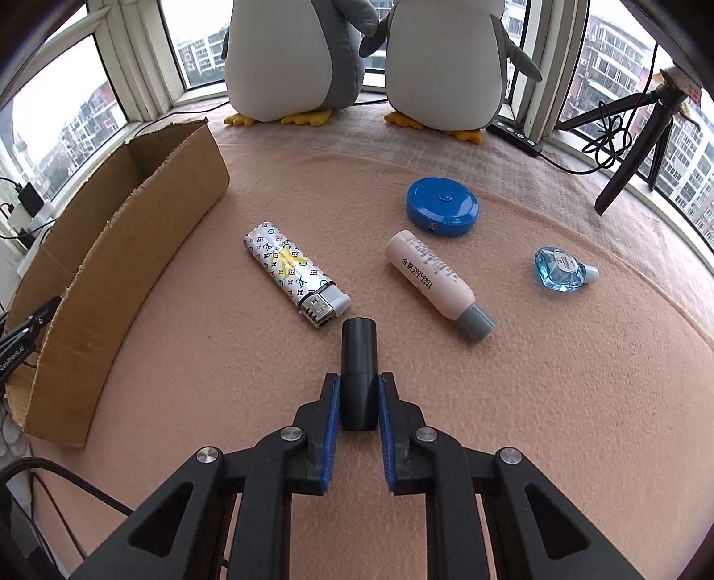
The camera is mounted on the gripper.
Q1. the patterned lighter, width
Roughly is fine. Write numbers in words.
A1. two centimetres

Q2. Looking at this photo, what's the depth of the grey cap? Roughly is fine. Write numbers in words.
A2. thirteen centimetres

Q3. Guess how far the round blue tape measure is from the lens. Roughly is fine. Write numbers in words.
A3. sixteen centimetres

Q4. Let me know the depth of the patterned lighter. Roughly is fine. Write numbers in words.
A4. fifteen centimetres

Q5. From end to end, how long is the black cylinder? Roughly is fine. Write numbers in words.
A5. five centimetres

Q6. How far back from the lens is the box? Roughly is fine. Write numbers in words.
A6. twelve centimetres

